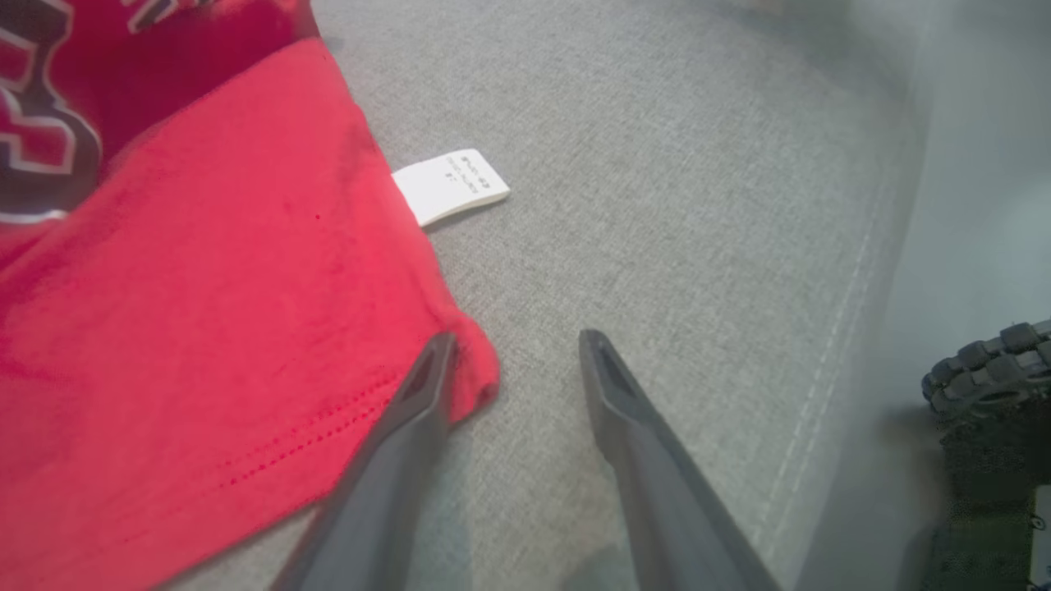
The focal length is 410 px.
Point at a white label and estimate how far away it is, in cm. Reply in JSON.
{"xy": [450, 183], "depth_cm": 13.2}
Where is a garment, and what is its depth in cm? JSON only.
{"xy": [227, 304], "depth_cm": 11.3}
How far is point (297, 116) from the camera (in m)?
0.146
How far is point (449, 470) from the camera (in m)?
0.092
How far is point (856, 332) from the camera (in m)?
0.116
